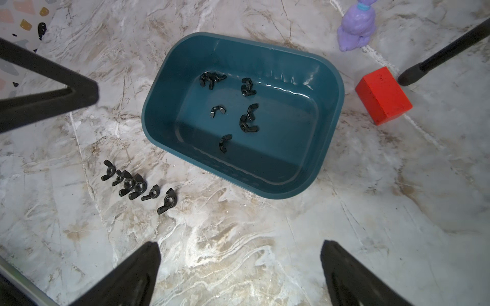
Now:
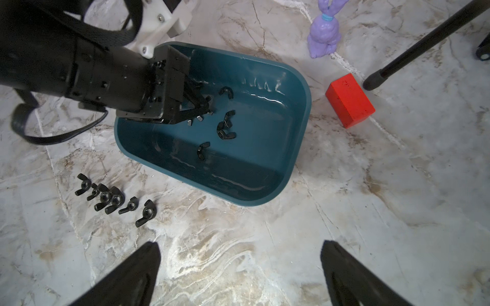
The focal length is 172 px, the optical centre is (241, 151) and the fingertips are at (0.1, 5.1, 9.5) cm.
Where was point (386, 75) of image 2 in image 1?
[426, 69]
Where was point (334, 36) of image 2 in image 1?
[368, 27]
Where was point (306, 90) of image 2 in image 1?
[339, 84]
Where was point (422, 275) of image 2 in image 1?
[459, 286]
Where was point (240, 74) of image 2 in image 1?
[266, 67]
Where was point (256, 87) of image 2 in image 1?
[282, 80]
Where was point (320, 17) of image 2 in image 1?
[356, 7]
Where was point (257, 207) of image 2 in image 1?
[279, 202]
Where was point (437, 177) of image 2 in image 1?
[481, 182]
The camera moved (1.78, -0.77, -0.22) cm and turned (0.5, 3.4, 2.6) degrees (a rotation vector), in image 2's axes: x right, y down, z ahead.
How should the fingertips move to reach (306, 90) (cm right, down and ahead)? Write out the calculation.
Match in image 1: (339, 84)
Lens distortion: small
With the camera's turn undone = (339, 84) rotated by (-0.5, -3.4, -2.6) degrees = (323, 84)
Shift in x = 323 - 306 = 17 px
Pixels from centre = 323 - 241 = 82 px
Depth = (focal length × move right - pixels from centre × move ahead) / shift = (172 × 1.78 - 82 × (-0.22)) / 17 = (306.16 - (-18.04)) / 17 = 324.2 / 17 = 19.1 cm
Right of the camera ≈ 7.2 cm
Down from the camera ≈ -6.4 cm
Offset = (right, down, depth) - fingertips = (7.2, -6.4, 19.1) - (0.1, 5.1, 9.5) = (7.1, -11.5, 9.6) cm
Between the fingers? no
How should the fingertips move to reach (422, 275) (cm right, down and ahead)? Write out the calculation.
Match in image 1: (459, 286)
Lens distortion: small
With the camera's turn undone = (459, 286) rotated by (-0.5, -3.4, -2.6) degrees = (441, 270)
Shift in x = 441 - 422 = 19 px
Pixels from centre = 441 - 241 = 200 px
Depth = (focal length × move right - pixels from centre × move ahead) / shift = (172 × 1.78 - 200 × (-0.22)) / 19 = (306.16 - (-44)) / 19 = 350.16 / 19 = 18.4 cm
Right of the camera ≈ 19.4 cm
Down from the camera ≈ 12.4 cm
Offset = (right, down, depth) - fingertips = (19.4, 12.4, 18.4) - (0.1, 5.1, 9.5) = (19.3, 7.3, 8.9) cm
Between the fingers? no
